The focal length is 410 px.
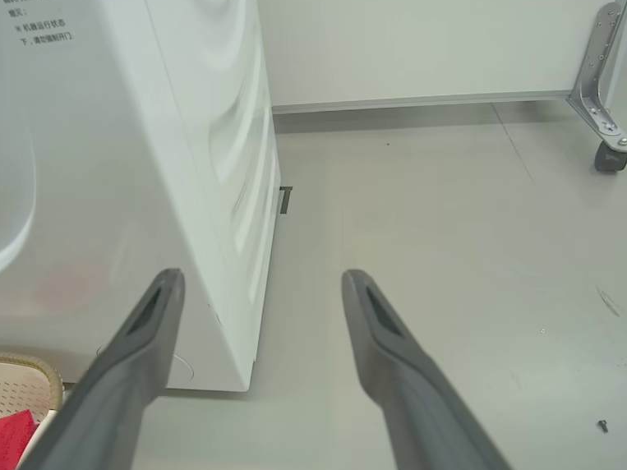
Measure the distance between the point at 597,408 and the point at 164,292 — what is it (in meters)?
0.596

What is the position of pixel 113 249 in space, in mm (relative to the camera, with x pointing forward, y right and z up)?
(310, -166, -10)

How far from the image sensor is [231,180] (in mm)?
452

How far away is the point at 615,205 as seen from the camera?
786mm

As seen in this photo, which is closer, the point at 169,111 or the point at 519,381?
the point at 169,111

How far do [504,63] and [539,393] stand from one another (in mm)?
653

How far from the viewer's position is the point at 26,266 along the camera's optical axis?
322 mm

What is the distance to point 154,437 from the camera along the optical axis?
18.54 inches

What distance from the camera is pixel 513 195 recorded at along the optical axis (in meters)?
0.819

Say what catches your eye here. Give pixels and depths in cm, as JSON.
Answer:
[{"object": "white panel", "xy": [420, 23], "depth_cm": 83.8}, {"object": "metal bracket", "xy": [594, 67], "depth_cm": 89.7}, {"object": "caster", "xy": [609, 156], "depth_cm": 82.6}]

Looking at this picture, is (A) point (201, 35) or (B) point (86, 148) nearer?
(B) point (86, 148)

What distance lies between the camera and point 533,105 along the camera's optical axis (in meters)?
1.064

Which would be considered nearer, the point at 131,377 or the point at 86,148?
the point at 131,377

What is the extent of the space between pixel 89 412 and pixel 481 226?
77.5 cm

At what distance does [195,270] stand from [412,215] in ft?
1.780

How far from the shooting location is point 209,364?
17.28 inches

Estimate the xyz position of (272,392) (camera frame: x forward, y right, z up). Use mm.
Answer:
(525, -56, -212)

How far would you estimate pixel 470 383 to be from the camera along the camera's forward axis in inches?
21.19
